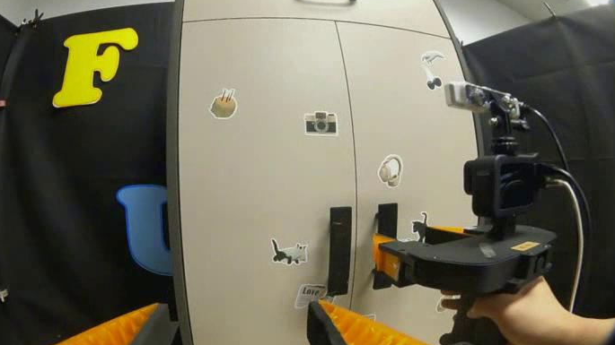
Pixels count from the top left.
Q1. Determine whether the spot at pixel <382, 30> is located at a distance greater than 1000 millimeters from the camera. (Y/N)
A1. N.

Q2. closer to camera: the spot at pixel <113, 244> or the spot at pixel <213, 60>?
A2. The spot at pixel <213, 60>, by the look of it.

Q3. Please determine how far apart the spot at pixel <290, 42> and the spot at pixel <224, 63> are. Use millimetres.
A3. They're about 115 millimeters apart.

